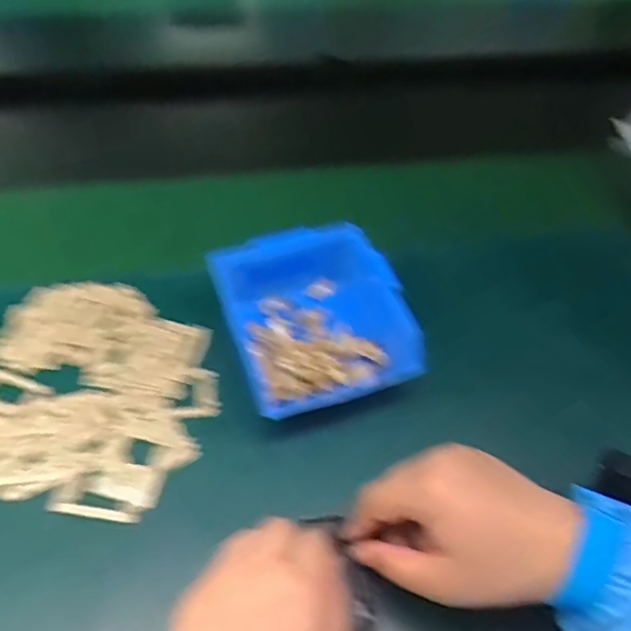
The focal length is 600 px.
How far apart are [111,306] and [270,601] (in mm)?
290

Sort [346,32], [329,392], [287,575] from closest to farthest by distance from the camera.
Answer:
1. [287,575]
2. [329,392]
3. [346,32]

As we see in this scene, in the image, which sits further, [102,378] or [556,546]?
[102,378]

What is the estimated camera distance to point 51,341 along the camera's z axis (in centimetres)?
47.3

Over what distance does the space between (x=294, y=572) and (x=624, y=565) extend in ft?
0.562

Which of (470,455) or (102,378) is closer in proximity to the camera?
(470,455)

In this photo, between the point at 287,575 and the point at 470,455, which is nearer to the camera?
the point at 287,575

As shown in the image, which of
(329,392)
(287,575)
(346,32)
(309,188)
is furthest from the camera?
(346,32)

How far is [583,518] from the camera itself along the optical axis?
0.330 metres

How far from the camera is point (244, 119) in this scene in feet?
3.894

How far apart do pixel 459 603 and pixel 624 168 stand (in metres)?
0.451

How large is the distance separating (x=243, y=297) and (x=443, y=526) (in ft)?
0.777

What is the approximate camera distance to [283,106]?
113.1 centimetres

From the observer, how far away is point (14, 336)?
0.475m

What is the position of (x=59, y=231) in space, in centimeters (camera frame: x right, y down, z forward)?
(-29.3, -9.6, 68.7)

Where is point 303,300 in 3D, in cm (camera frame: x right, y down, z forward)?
(-1.0, -1.3, 50.8)

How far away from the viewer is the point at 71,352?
1.532ft

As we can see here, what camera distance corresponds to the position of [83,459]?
41.6 centimetres

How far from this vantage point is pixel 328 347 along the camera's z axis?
1.557 ft

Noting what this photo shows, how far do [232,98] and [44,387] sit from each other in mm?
865

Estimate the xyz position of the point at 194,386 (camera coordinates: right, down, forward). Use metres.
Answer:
(-0.092, 0.054, 0.459)

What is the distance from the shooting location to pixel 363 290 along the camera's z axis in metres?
0.490

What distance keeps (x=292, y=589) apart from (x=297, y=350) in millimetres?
204
